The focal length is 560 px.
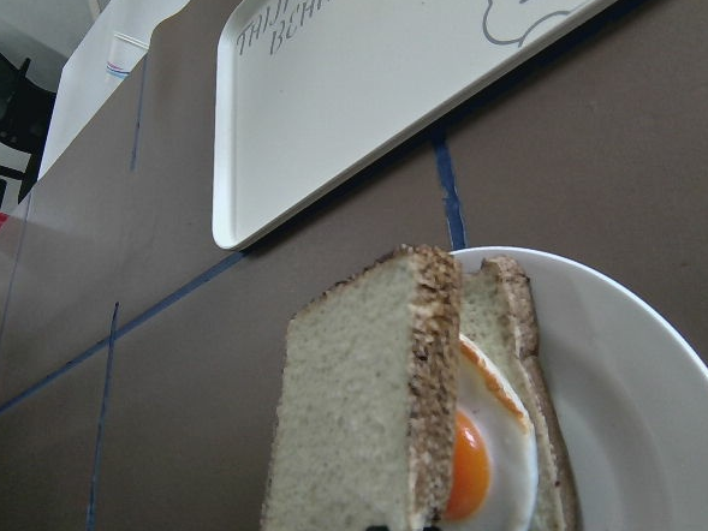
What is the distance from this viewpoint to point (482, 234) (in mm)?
277

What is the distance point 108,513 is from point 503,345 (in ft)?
1.318

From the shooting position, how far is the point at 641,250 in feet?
0.722

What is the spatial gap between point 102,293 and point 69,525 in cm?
23.2

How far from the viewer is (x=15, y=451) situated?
0.666 m

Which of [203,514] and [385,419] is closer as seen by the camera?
[385,419]

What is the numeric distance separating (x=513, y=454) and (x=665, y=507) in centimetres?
4.8

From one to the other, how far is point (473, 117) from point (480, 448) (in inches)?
7.15

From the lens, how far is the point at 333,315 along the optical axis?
16.3cm

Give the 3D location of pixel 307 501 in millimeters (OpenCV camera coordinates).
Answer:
(-12, 63, 148)

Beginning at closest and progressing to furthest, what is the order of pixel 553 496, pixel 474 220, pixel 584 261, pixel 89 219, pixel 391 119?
pixel 553 496 < pixel 584 261 < pixel 474 220 < pixel 391 119 < pixel 89 219

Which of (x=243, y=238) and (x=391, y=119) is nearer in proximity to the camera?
(x=391, y=119)

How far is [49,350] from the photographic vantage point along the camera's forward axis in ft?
2.231

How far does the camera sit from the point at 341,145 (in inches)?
14.86

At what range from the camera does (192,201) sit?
20.48 inches

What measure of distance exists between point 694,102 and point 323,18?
0.308 metres

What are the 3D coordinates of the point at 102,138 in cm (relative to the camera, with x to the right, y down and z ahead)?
(-35.3, -17.9, 78.2)

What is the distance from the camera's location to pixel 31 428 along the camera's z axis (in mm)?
650

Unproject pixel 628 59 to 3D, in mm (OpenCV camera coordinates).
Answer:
(123, -93, 248)

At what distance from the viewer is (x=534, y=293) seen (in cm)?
21.6

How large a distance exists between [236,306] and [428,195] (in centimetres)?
18.1

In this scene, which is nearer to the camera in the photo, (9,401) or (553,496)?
(553,496)

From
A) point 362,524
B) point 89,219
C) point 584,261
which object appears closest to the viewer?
point 362,524
